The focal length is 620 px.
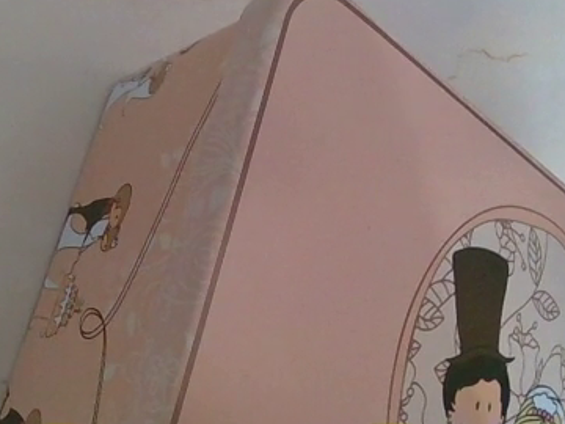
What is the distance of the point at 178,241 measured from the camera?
126 millimetres

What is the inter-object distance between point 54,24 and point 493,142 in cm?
13.6

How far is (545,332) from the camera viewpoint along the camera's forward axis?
0.646 feet

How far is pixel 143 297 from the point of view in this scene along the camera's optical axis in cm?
12.8

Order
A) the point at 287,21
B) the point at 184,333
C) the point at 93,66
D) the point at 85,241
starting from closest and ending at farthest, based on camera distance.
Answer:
the point at 184,333 → the point at 287,21 → the point at 85,241 → the point at 93,66

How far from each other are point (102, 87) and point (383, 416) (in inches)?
5.13

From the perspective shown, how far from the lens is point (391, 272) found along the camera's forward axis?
150mm

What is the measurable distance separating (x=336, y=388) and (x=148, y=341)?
0.142ft

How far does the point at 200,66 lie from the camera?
0.151 metres

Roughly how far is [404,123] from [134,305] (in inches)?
3.09

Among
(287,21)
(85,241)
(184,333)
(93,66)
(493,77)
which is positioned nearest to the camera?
(184,333)

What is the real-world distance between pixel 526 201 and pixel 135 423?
0.136m

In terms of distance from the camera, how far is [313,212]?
0.133 metres

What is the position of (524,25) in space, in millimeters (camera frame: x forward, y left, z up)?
(385, -142, 110)

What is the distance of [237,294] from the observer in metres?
0.118

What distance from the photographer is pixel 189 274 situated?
0.117 meters

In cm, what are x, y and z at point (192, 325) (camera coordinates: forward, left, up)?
(11.1, 1.7, -2.1)

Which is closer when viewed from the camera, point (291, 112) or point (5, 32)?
point (291, 112)

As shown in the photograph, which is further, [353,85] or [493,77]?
[493,77]

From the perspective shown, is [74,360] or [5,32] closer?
[74,360]

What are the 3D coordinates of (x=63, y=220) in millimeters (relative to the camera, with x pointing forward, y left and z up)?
(184, 68, -3)

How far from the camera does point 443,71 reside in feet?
1.064
